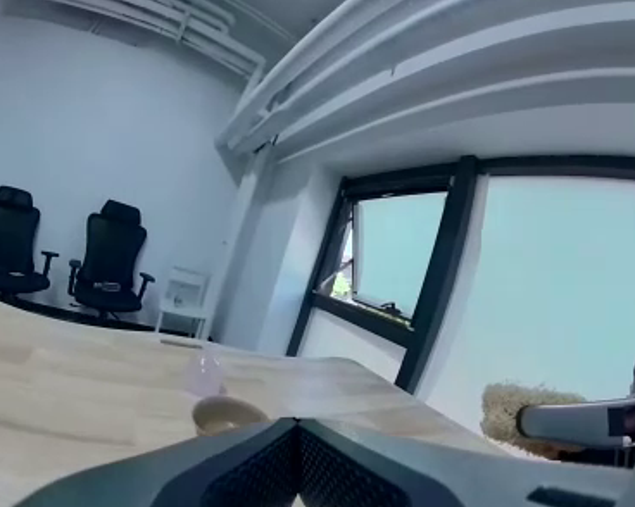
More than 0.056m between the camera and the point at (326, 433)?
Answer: Yes.
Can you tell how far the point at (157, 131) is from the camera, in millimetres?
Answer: Its depth is about 2117mm.
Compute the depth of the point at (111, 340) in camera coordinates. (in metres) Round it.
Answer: Around 0.48m.
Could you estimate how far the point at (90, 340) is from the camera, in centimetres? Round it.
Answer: It's 43cm away.
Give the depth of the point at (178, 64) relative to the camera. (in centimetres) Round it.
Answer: The point at (178, 64) sits about 214cm away.
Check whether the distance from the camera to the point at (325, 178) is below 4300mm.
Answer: Yes.
